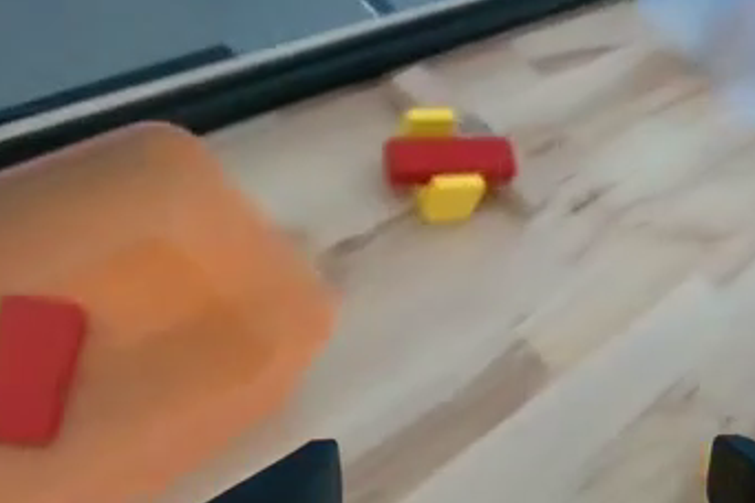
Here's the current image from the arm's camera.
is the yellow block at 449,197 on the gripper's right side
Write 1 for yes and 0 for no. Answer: 0
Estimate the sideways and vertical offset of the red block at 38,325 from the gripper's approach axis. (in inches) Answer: left 7.3 in, down 1.4 in
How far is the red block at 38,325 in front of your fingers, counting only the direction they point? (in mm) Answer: 183 mm
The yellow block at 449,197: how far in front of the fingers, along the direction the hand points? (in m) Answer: 0.315 m
